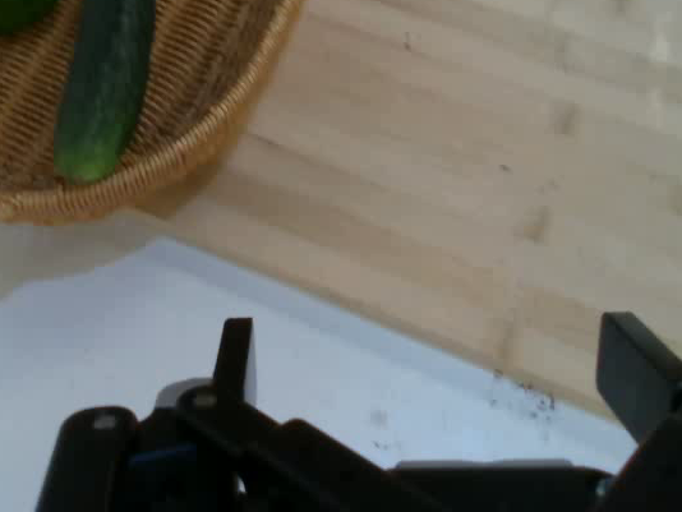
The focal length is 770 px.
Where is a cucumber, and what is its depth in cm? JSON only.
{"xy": [109, 68], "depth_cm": 37.2}
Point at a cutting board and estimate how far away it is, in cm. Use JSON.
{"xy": [455, 164], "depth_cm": 45.1}
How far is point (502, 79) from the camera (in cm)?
47.2
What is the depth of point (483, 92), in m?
0.47
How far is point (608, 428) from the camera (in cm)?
38.9
